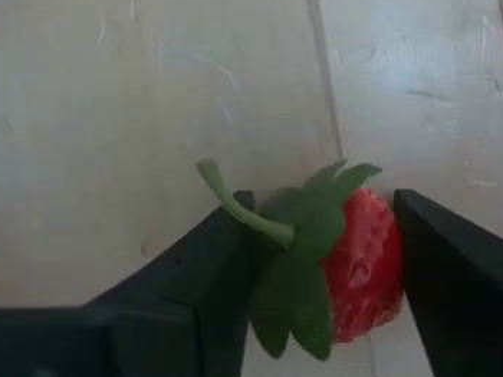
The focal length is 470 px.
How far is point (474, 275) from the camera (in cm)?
6.8
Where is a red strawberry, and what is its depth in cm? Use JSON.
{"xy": [354, 276], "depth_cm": 9.0}
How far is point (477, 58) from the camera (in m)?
0.114
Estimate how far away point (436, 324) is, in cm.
8.3
